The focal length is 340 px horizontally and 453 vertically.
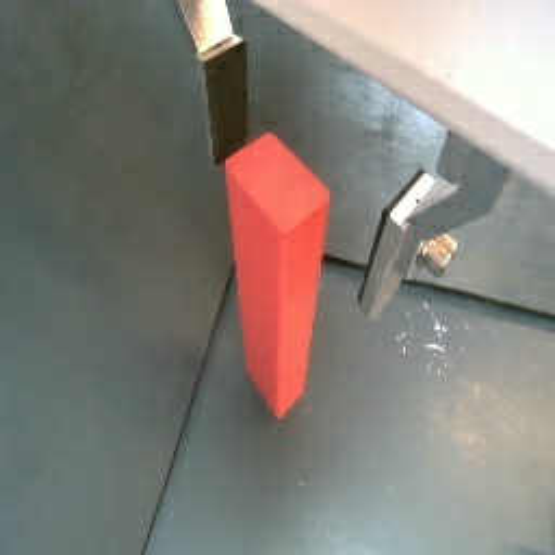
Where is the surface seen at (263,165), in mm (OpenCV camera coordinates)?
(-3, -36, 142)

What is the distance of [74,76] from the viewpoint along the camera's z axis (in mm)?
220

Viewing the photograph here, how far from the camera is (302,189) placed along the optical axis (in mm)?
136

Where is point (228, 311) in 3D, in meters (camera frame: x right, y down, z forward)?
(-0.036, 0.020, 0.288)

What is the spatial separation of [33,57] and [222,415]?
211 millimetres

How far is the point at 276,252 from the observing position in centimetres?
13.7

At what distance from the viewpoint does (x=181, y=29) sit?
0.981 ft

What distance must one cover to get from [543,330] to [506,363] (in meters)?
0.045

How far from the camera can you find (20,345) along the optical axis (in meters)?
0.175

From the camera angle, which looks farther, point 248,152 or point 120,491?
point 120,491

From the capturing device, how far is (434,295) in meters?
0.294

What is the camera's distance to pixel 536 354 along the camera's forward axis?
26.9 centimetres

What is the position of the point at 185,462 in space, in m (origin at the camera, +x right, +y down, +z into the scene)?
(-0.059, 0.095, 0.233)

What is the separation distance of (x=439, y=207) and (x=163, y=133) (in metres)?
0.224

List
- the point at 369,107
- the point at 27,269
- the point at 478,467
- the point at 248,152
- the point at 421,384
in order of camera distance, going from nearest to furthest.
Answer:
the point at 248,152
the point at 27,269
the point at 478,467
the point at 421,384
the point at 369,107

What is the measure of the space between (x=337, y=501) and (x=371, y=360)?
0.084m

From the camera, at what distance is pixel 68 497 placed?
0.588 ft

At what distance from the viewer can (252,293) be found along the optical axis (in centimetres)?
18.0

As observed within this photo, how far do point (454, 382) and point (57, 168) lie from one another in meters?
0.296

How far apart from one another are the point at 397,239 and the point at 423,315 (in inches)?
7.69

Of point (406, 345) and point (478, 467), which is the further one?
point (406, 345)

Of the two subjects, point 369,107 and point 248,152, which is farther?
point 369,107

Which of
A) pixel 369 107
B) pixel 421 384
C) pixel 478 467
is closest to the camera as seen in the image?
pixel 478 467
